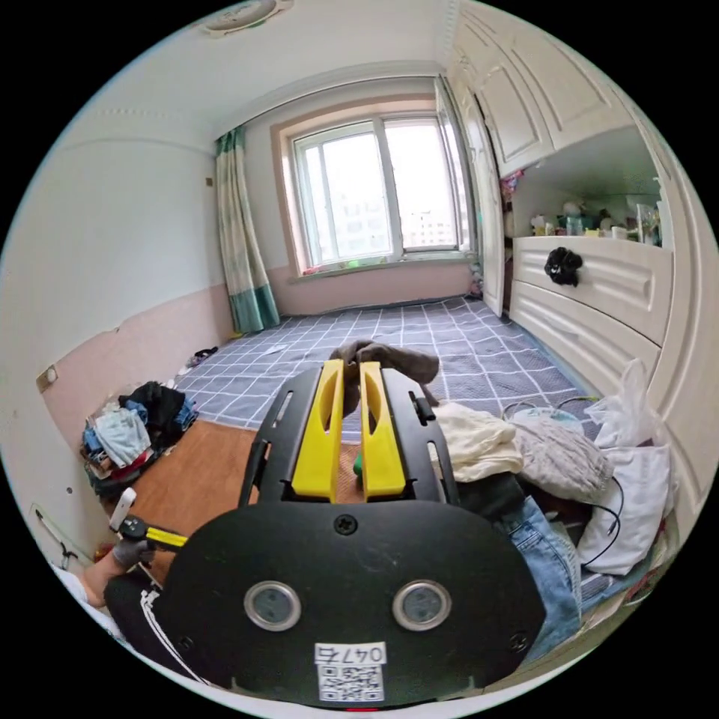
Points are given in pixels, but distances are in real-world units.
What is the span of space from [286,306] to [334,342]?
3.990 ft

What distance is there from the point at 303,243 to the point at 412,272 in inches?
54.71

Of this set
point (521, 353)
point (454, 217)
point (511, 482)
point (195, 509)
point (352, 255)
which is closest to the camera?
point (511, 482)

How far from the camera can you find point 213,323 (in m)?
2.106

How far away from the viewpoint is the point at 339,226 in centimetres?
224.4

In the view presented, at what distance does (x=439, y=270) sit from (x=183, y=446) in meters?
2.459

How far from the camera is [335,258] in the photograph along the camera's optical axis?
2.420 metres

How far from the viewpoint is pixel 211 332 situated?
2088 mm

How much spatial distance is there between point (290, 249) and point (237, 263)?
0.656m

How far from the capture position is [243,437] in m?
0.849

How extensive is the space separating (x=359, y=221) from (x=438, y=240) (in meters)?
0.957

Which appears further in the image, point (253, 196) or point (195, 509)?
point (253, 196)

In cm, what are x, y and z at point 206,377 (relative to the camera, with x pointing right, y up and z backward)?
(-125.2, -8.1, -144.3)

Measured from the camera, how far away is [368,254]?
2272 millimetres

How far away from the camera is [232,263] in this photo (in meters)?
2.068

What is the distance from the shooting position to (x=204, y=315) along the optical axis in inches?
77.87

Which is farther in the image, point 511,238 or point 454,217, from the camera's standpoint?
point 454,217

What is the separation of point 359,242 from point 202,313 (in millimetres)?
2024

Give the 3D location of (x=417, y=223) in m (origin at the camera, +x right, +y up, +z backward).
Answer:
(0.657, 1.645, -2.018)

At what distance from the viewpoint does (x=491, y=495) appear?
1.189 ft

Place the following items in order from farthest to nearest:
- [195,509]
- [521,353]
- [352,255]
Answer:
1. [352,255]
2. [521,353]
3. [195,509]

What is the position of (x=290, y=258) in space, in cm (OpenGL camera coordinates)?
(-81.4, 126.9, -218.1)

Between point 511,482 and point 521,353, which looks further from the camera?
point 521,353
